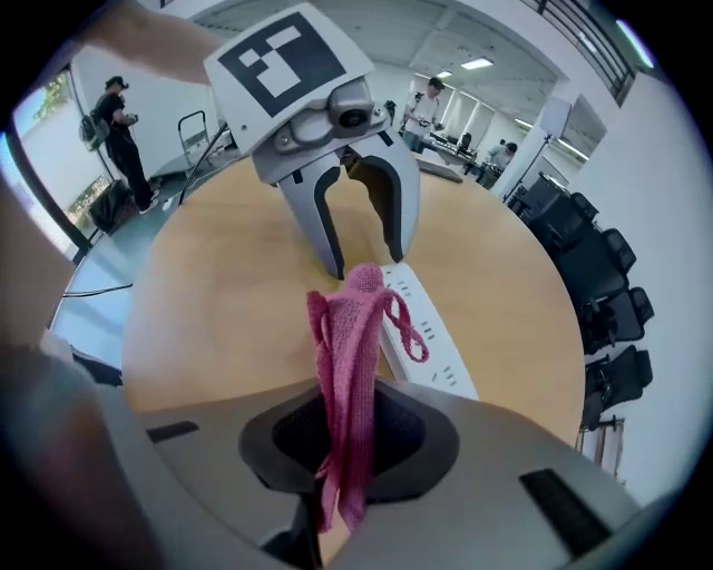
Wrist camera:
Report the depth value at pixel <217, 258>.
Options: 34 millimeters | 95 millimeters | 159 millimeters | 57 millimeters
159 millimeters
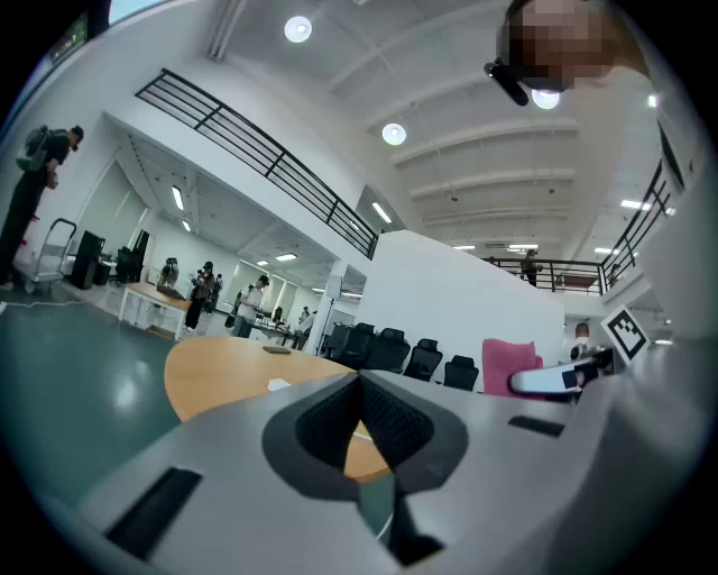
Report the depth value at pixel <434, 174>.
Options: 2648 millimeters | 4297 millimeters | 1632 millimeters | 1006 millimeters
4297 millimeters
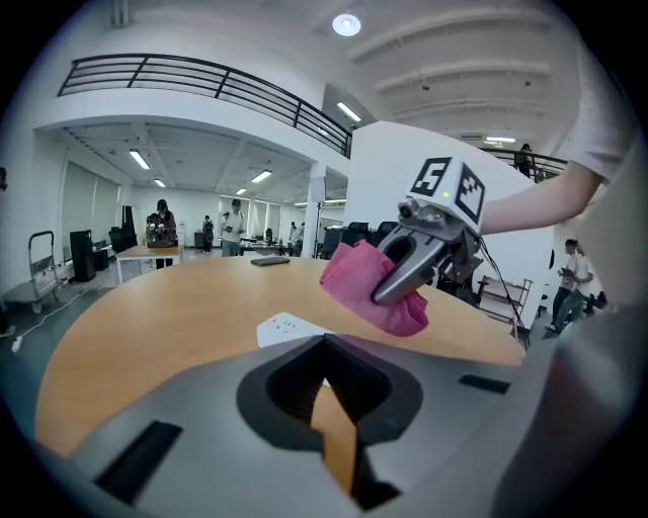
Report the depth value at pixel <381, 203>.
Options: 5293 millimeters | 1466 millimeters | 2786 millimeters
2786 millimeters
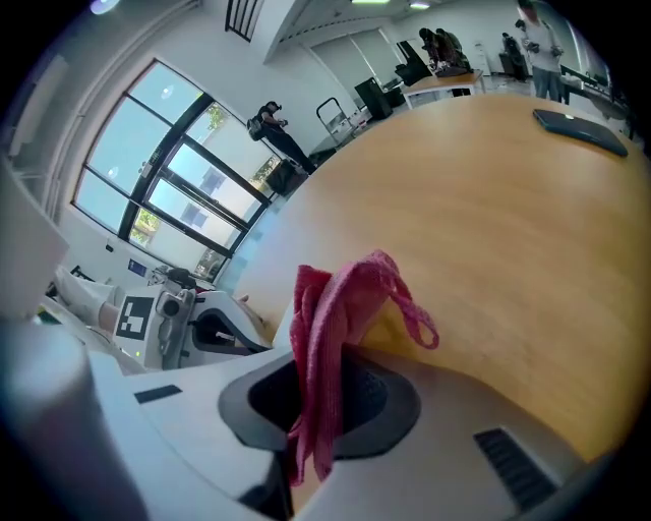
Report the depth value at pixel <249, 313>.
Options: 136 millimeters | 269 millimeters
136 millimeters
